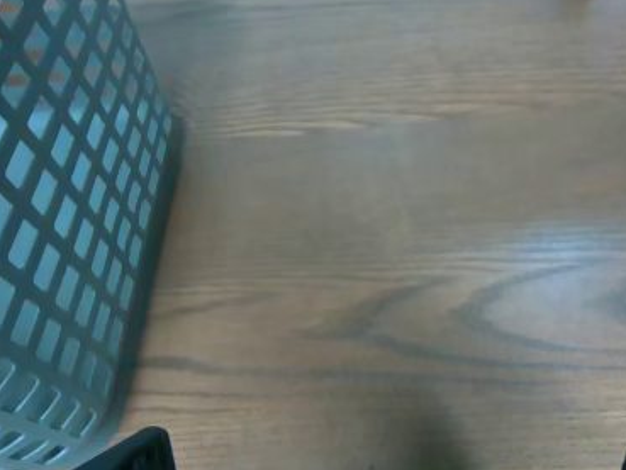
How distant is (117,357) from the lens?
41.6cm

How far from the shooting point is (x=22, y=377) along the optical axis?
1.016 ft

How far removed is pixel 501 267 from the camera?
426 mm

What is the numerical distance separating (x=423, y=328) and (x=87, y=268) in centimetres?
23.5

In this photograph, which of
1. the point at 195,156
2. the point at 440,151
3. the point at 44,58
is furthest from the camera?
the point at 195,156

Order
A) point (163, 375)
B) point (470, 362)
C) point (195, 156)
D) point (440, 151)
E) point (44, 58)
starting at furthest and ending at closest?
1. point (195, 156)
2. point (440, 151)
3. point (163, 375)
4. point (470, 362)
5. point (44, 58)

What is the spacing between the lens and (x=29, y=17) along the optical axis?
0.335 metres

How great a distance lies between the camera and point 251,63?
62.9 cm

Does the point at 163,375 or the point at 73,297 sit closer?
the point at 73,297

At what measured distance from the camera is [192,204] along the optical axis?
0.530 m

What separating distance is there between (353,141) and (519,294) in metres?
0.219

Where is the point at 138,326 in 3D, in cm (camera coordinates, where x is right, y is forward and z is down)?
(-13.5, 45.4, 7.3)

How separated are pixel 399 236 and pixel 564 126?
194 mm

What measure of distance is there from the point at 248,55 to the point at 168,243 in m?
0.251

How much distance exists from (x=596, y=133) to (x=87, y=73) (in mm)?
417

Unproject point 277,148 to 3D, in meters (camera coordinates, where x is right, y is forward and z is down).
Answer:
(-0.032, 0.548, -0.083)

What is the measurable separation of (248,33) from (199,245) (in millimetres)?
291

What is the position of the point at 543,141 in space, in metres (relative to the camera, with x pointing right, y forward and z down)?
(0.213, 0.488, -0.087)

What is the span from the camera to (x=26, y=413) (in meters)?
0.313

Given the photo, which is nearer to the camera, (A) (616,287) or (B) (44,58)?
(B) (44,58)

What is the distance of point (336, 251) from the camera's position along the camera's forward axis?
1.529ft

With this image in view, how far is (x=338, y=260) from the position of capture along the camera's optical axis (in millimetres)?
461
